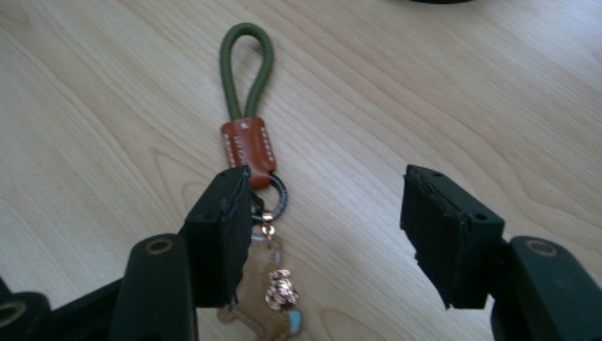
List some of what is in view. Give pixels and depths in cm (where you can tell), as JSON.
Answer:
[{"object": "tan charm", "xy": [266, 294], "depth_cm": 14.9}, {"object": "dark ring", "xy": [276, 195]}]

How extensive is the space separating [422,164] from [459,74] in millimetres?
66

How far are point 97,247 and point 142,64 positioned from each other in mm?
116

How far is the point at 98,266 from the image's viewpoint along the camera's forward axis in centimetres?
16.2

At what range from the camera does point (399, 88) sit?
189 mm

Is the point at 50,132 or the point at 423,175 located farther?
the point at 50,132

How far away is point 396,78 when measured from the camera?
0.191 m

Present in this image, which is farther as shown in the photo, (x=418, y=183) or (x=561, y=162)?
(x=561, y=162)

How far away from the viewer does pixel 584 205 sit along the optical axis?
6.51 inches

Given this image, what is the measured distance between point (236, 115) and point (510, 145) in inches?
6.23

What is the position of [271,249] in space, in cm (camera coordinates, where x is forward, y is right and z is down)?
(15.8, -1.5, 4.0)

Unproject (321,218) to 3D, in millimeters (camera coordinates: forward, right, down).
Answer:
(166, 11, 26)

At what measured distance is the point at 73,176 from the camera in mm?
177

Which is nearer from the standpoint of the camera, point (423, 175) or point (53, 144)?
point (423, 175)

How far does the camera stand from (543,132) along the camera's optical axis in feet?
0.584

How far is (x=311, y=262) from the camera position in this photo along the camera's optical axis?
0.524 ft

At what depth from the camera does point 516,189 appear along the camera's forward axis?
0.169 metres

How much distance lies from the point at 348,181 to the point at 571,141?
0.131 m
